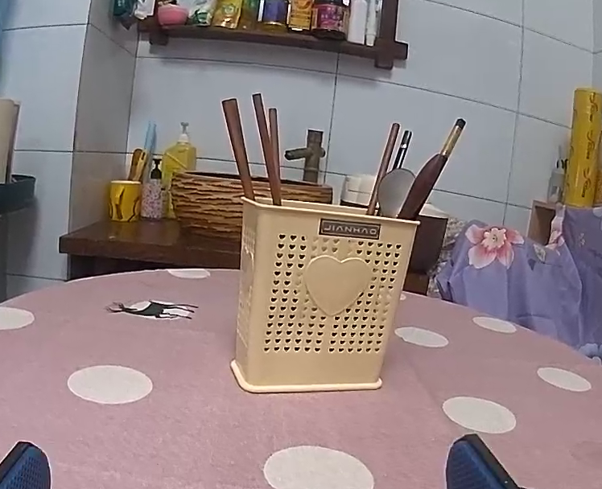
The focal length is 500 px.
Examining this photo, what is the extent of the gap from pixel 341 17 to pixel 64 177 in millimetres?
833

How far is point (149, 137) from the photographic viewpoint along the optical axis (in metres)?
1.344

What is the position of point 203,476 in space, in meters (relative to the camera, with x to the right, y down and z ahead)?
(-0.057, 0.139, 0.269)

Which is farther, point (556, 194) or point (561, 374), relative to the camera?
point (556, 194)

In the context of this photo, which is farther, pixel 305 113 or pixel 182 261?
pixel 305 113

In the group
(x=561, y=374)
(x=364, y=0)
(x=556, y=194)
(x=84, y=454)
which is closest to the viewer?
(x=84, y=454)

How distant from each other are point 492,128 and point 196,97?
35.63 inches

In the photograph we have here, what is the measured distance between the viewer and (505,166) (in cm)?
146.9

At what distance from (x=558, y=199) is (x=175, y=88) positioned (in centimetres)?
121.3

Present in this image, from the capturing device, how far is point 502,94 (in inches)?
56.29

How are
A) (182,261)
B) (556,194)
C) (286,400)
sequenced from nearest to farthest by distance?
(286,400) → (182,261) → (556,194)

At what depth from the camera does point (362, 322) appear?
16.29 inches

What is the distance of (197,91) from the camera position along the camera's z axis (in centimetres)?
137.6

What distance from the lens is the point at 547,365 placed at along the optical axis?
0.547 metres

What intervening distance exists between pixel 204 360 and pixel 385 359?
0.192m

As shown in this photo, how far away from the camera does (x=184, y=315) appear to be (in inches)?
22.13

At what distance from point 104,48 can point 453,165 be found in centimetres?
103.9

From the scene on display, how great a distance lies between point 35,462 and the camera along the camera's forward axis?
0.091m

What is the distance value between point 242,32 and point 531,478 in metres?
1.263

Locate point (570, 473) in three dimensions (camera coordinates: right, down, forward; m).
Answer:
(0.214, 0.167, 0.310)

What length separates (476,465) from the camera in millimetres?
95

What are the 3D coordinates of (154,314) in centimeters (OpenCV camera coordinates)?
(-16.9, 8.0, 54.7)

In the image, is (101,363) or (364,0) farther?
(364,0)
